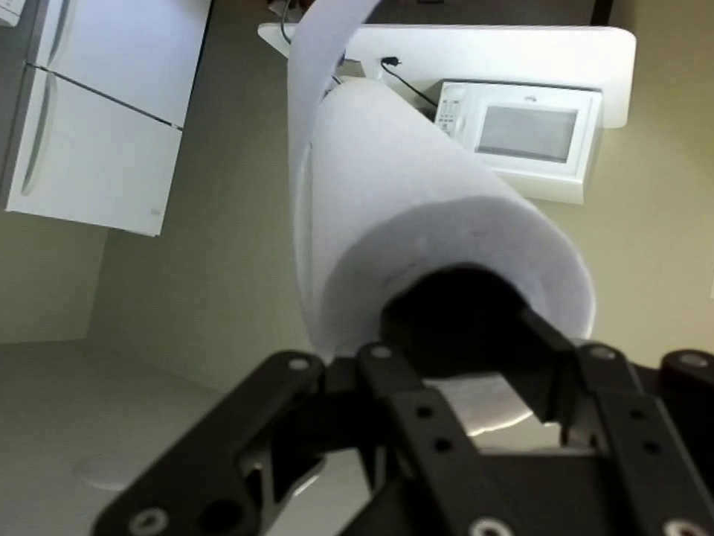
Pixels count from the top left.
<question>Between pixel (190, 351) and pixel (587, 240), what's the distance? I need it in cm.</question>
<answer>194.3 cm</answer>
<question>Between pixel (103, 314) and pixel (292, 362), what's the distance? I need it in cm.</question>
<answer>320.9 cm</answer>
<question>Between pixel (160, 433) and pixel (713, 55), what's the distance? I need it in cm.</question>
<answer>246.5 cm</answer>
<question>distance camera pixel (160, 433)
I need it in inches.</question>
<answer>80.4 in</answer>
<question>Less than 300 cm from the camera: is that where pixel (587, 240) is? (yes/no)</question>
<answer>yes</answer>
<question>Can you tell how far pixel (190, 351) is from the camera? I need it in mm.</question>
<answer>2782 mm</answer>
